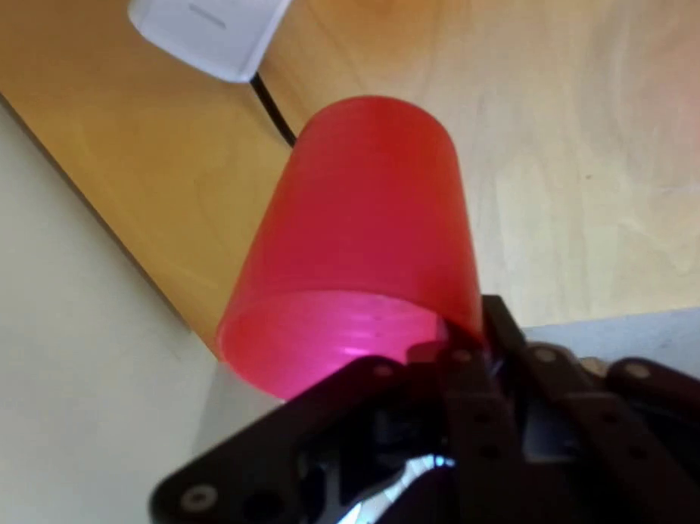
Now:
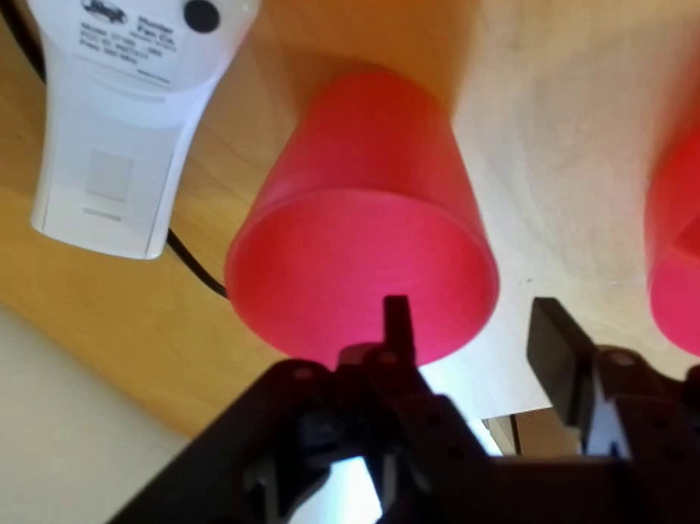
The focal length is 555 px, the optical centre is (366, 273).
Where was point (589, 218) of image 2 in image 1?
[665, 114]
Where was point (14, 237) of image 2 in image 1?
[70, 54]
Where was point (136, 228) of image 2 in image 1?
[237, 42]
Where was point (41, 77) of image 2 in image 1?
out of view
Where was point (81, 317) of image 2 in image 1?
[117, 165]
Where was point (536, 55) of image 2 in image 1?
out of view
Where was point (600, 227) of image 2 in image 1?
[672, 126]
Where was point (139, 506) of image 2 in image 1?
on the gripper
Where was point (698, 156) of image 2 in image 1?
out of view
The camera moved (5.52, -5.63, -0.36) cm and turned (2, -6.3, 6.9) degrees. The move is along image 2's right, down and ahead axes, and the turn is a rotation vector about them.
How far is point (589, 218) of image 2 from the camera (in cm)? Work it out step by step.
Same point in image 1: (665, 114)
Lens distortion: small
Without the rotation = (665, 114) rotated by (-2, 6.3, -6.9) degrees = (723, 85)
Shift in x = 723 - 589 = 134 px
Pixels from centre = 723 - 366 = 357 px
Depth = (focal length * move right - pixels from centre * move ahead) / shift = (555 * 5.52 - 357 * (-0.36)) / 134 = (3063.6 - (-128.52)) / 134 = 3192.12 / 134 = 23.8 cm
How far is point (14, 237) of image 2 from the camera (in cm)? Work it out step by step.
Same point in image 1: (70, 54)
Lens distortion: small
Without the rotation = (70, 54) rotated by (-2, 6.3, -6.9) degrees = (126, 118)
Shift in y = 118 - 237 = -119 px
Pixels from centre = 118 - 273 = -155 px
Depth = (focal length * move down - pixels from centre * move ahead) / shift = (555 * (-5.63) - (-155) * (-0.36)) / (-119) = (-3124.65 - 55.8) / (-119) = -3180.45 / (-119) = 26.7 cm
